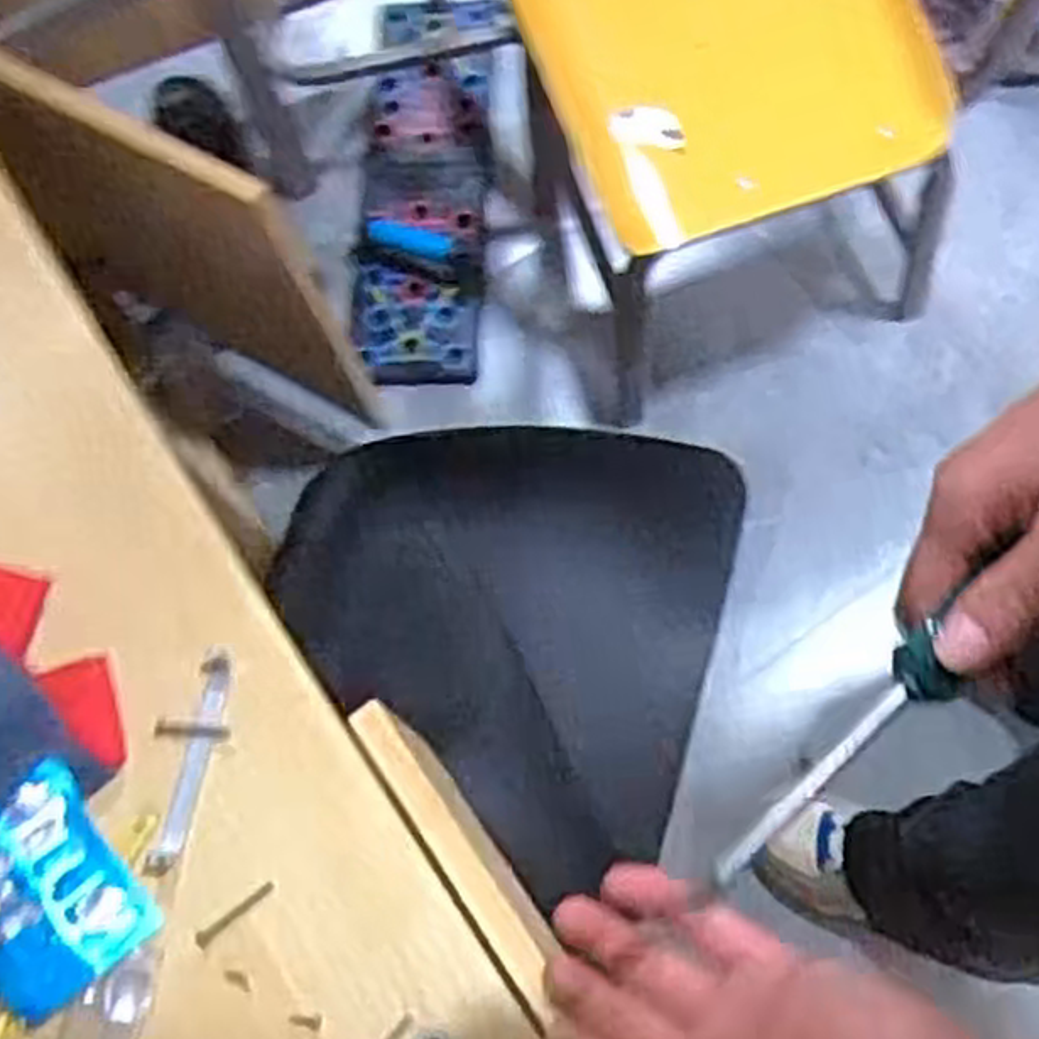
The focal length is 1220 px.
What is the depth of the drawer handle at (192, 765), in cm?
60.0
